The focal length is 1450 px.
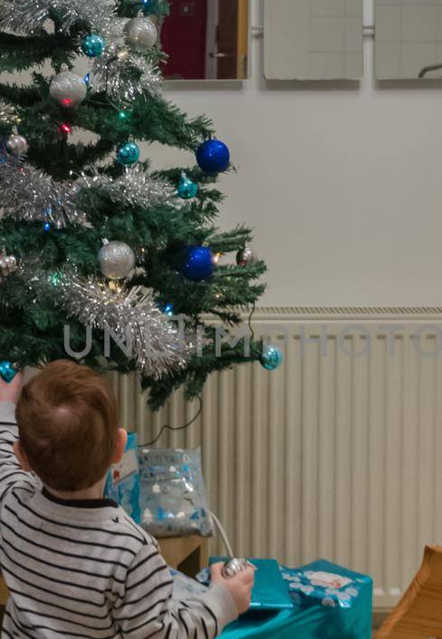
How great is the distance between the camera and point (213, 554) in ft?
11.2

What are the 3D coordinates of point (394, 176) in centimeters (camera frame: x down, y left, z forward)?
(-34, -41, 342)

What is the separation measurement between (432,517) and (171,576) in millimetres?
1398

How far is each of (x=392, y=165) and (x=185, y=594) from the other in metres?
1.43

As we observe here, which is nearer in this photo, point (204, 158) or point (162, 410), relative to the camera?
point (204, 158)

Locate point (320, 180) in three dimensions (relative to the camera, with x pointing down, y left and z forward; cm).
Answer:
(-32, -23, 341)

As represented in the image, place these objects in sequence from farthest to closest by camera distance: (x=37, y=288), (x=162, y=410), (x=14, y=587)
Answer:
(x=162, y=410) > (x=37, y=288) > (x=14, y=587)

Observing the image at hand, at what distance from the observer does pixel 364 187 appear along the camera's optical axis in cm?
342

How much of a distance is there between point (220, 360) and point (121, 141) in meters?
0.48

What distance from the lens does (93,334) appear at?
8.98 ft

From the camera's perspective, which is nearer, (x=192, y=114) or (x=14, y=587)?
(x=14, y=587)

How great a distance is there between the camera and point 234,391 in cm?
335

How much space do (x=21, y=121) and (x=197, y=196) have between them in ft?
1.17

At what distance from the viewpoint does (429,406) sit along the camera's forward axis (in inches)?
132

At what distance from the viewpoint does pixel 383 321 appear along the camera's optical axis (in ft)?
10.9

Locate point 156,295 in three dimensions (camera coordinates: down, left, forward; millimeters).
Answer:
(-46, 121, 2739)

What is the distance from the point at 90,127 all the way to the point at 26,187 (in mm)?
162

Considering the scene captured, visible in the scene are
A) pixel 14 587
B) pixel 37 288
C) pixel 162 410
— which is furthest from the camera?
pixel 162 410

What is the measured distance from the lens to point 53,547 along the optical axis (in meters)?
2.05

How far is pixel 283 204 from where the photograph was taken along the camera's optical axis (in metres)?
3.41

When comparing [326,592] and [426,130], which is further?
[426,130]

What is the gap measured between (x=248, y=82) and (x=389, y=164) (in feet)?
1.25

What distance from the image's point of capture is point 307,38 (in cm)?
334
